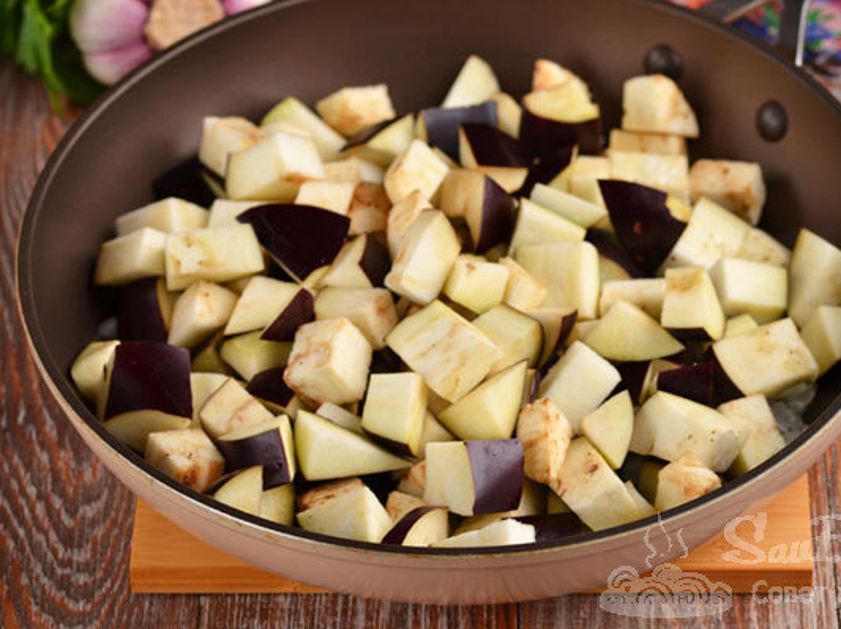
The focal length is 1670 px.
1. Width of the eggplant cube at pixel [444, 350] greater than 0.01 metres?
yep
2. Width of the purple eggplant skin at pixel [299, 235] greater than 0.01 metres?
yep
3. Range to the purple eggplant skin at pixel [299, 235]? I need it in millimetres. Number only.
512
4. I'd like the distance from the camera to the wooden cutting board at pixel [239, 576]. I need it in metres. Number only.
0.484
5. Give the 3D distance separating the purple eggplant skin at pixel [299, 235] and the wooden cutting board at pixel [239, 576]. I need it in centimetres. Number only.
10.5
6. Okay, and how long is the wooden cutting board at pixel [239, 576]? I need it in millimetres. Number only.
198
